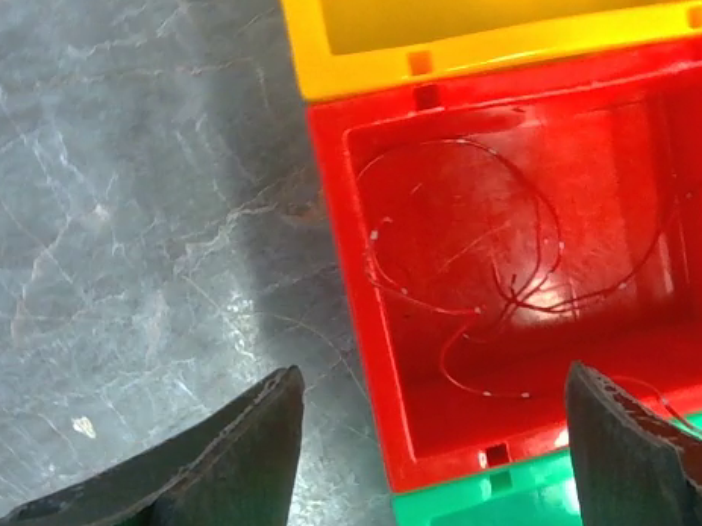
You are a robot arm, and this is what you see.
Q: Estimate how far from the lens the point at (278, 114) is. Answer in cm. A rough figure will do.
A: approx. 27 cm
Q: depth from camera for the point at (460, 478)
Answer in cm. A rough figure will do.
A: approx. 20 cm
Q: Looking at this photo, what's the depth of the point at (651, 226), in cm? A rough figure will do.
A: approx. 27 cm
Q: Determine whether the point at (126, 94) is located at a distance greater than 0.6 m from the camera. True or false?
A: false
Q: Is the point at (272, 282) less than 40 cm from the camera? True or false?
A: true
